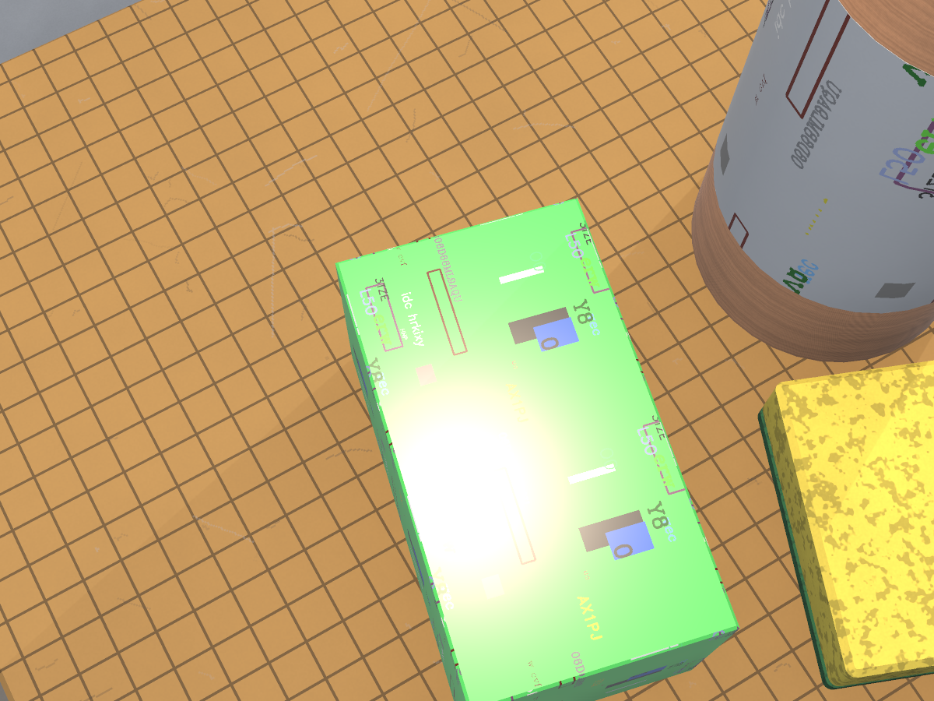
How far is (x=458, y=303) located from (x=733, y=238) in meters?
0.095

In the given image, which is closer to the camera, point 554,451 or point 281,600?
point 554,451

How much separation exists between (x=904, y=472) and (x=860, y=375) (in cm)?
3.1

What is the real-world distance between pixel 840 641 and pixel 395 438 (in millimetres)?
137

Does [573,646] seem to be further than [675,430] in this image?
No

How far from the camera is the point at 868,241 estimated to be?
352 mm

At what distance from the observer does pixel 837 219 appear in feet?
1.146

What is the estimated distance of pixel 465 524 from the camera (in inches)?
13.15

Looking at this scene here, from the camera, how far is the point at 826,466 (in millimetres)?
386

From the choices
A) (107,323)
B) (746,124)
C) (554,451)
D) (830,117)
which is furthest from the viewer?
(107,323)

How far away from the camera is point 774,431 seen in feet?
1.325

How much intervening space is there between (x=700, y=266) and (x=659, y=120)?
57mm

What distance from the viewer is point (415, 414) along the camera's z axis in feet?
1.129

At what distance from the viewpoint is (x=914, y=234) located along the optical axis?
34.4cm

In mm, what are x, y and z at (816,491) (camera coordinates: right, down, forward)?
(100, 40, 383)

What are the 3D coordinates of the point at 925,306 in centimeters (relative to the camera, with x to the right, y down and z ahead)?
(13.4, -1.3, 39.3)

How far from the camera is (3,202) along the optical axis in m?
0.445
